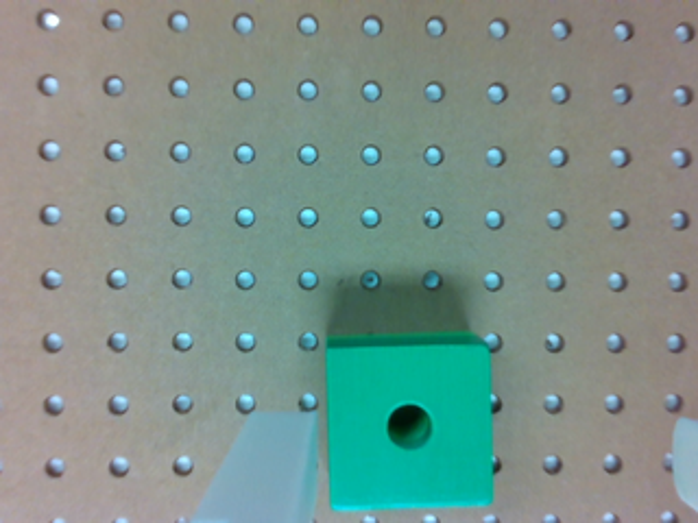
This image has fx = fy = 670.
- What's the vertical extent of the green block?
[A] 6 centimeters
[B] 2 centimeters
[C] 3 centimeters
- [C] 3 centimeters
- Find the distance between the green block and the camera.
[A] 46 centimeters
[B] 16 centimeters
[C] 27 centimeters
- [C] 27 centimeters
